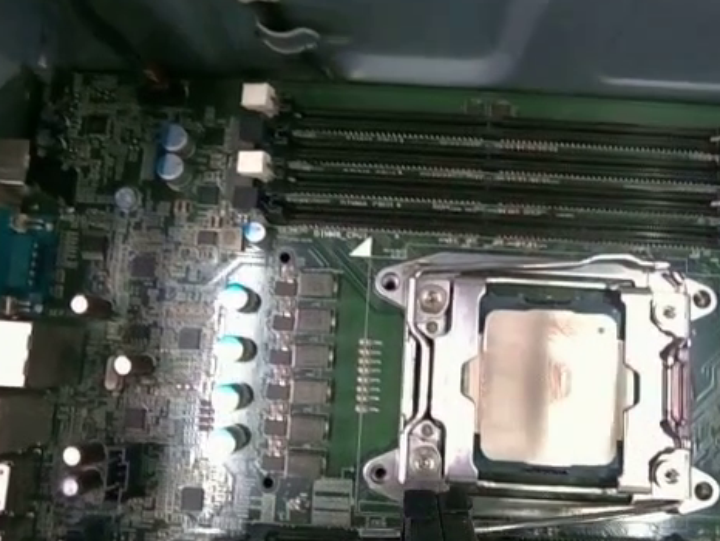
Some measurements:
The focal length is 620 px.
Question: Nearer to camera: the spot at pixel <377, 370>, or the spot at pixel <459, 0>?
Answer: spot at pixel <459, 0>

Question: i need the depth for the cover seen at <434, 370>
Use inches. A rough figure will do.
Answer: 7

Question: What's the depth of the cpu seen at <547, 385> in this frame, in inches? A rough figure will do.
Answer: 7

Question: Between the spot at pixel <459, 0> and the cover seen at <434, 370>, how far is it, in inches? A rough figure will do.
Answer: 4

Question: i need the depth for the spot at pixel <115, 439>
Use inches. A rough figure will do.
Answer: 7

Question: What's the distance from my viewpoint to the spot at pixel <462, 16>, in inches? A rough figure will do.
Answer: 6

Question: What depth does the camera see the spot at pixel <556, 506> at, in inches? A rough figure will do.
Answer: 7

